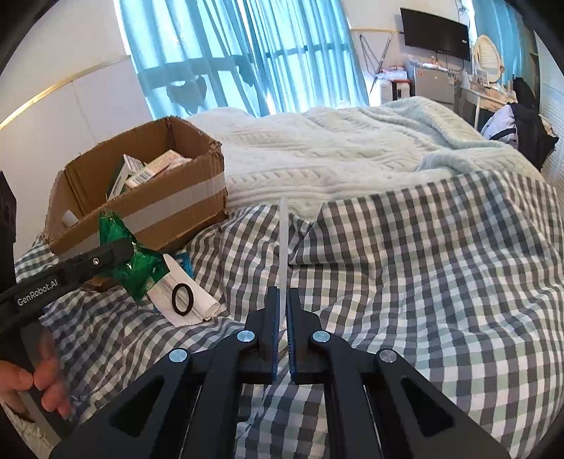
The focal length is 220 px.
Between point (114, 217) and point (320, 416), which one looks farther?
point (114, 217)

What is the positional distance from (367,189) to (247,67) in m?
1.867

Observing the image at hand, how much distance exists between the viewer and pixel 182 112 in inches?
40.27

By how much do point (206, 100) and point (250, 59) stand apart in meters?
0.745

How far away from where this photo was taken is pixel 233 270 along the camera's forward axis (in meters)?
0.267

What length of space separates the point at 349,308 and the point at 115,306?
11.54 inches

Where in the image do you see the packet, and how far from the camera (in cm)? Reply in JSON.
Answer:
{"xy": [136, 268], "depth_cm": 14.7}

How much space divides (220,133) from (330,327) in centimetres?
59.8

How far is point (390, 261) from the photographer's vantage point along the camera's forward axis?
9.03 inches

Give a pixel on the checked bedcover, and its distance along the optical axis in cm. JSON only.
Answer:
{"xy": [405, 265], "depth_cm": 21.6}

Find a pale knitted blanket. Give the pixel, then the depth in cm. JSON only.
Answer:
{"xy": [335, 152], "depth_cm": 42.2}

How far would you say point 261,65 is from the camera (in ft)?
5.697

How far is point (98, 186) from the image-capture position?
1.050 feet

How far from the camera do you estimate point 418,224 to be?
0.694 feet

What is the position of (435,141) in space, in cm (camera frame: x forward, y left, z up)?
(36.0, -34.4, 21.3)

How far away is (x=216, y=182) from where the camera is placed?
29.6cm

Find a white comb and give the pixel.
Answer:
[283,247]

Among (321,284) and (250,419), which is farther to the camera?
(321,284)

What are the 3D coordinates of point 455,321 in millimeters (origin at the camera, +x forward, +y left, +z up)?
(123, -139, -68)

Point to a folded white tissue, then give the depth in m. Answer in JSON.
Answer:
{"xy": [187, 300], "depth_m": 0.239}

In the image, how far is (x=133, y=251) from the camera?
0.476ft

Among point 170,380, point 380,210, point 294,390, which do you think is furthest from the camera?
point 380,210
